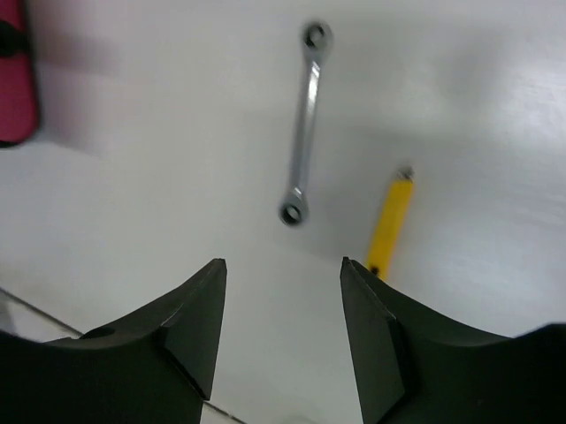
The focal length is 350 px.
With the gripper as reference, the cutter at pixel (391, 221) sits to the right.
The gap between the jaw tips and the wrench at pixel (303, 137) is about 12.4cm.
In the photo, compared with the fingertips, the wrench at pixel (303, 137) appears higher.
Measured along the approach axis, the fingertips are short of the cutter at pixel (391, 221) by 6.6cm.
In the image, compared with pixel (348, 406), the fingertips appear higher.
